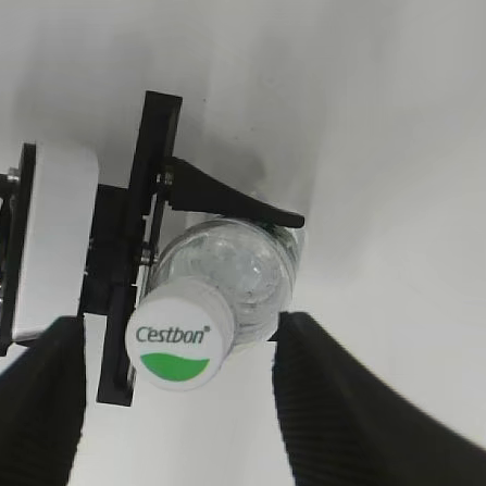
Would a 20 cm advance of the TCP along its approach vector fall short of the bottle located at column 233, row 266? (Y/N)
N.
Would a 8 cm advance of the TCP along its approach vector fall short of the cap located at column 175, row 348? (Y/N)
N.
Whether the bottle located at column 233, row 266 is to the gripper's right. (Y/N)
Y.
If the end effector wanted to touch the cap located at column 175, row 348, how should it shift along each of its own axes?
0.1 cm to the left; 2.6 cm down; 3.7 cm forward.
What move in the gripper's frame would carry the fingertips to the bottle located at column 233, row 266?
2.4 cm to the right; 3.1 cm down; 10.2 cm forward.
